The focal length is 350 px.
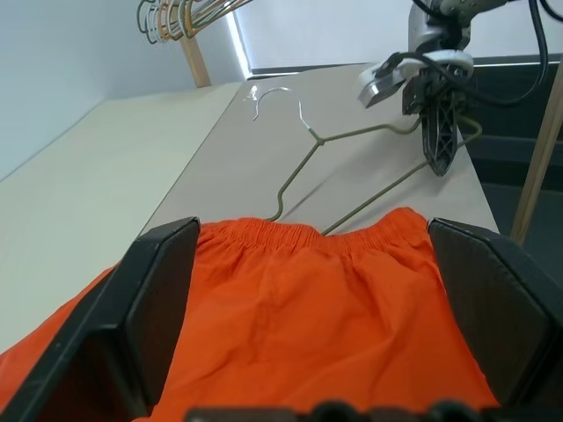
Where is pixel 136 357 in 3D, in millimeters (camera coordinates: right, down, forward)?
(-26, 27, 63)

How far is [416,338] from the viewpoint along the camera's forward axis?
24.5 centimetres

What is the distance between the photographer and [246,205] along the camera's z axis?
42.9 centimetres

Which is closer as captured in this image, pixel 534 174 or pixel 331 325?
pixel 331 325

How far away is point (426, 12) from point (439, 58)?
0.06 meters

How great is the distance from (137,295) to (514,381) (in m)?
0.07

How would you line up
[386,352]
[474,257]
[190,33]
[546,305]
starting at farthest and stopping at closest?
[190,33] > [386,352] > [474,257] > [546,305]

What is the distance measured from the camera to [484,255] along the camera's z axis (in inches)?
3.01

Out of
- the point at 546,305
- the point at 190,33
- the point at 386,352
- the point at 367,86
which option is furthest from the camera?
the point at 190,33

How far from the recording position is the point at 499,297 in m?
0.07

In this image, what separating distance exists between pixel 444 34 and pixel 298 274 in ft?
0.93

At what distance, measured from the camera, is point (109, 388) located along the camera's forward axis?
2.47 inches

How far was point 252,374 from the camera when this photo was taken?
25.1cm

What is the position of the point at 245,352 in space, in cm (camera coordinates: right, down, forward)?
(-2.7, 10.8, 26.4)

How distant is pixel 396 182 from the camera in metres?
0.39

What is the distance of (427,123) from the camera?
1.173 feet

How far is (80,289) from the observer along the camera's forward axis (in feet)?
1.26

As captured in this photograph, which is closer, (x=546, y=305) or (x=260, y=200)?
(x=546, y=305)

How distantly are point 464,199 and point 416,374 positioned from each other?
0.646 ft

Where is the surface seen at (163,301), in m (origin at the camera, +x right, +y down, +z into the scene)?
(-0.025, 0.019, 0.073)

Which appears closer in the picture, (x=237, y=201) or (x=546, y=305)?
(x=546, y=305)

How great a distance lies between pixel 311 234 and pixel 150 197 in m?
0.27

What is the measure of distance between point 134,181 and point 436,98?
1.449 ft
